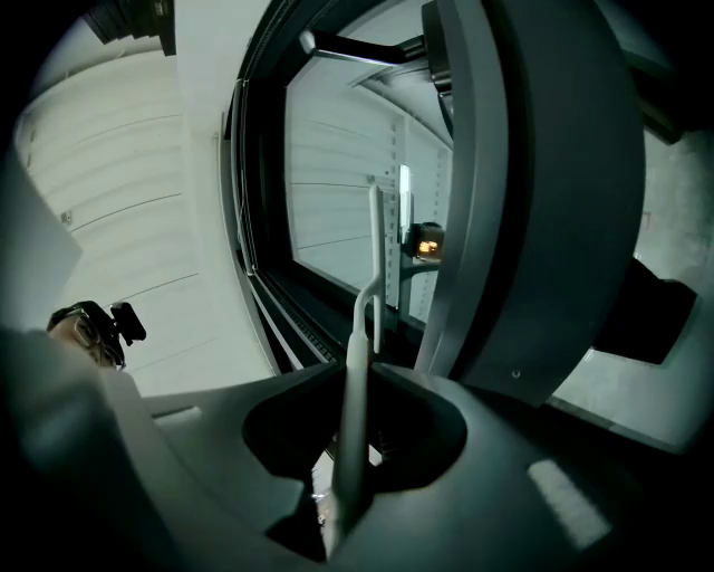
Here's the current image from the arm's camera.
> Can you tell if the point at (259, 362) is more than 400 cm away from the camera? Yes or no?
No
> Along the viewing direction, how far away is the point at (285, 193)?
~61.2 cm
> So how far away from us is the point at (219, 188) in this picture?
~92.7 cm
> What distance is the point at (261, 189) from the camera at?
~54.5 cm
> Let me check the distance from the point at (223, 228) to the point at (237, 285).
~51.4 cm
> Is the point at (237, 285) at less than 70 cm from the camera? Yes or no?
No
